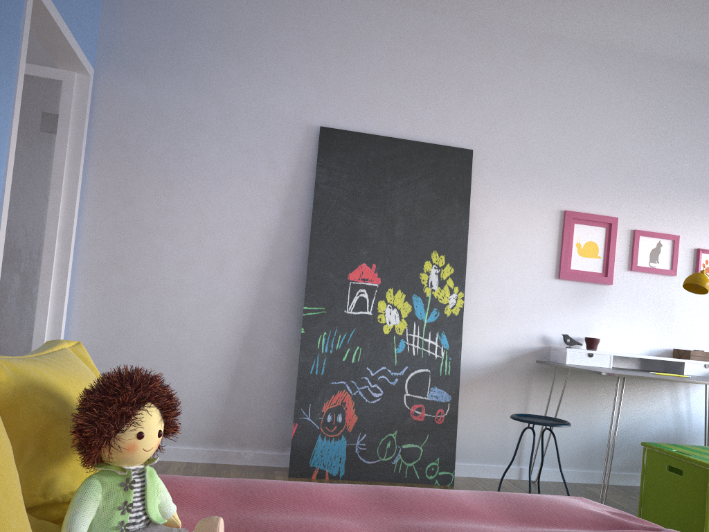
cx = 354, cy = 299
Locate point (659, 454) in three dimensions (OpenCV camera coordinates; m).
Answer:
(1.50, 0.76, 3.01)

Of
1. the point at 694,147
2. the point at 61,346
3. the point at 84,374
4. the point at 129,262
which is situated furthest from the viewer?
the point at 694,147

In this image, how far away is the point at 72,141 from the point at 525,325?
285 cm

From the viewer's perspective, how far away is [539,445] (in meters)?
3.88

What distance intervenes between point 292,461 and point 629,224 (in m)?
2.62

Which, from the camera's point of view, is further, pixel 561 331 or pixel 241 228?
pixel 561 331

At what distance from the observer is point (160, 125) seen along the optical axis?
11.4ft

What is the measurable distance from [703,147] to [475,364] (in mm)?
2161

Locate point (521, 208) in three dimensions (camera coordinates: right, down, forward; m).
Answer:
(1.06, -0.57, 3.88)

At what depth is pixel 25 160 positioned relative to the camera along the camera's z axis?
3243 millimetres

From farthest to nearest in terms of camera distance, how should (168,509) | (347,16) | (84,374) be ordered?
(347,16), (84,374), (168,509)

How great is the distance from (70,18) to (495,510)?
2905mm

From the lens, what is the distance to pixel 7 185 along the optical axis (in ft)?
7.75

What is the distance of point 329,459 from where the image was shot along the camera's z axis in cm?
341

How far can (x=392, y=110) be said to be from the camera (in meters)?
3.74

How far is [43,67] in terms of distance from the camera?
3.26 m

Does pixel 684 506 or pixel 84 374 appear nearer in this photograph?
pixel 84 374

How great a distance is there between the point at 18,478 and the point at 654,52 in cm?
438

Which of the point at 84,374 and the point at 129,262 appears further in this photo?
the point at 129,262

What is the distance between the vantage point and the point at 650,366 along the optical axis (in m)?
4.01

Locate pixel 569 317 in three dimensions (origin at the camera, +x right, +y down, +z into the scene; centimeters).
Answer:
(138, 11, 392)

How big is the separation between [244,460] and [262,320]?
812 millimetres

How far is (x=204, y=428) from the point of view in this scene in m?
3.50
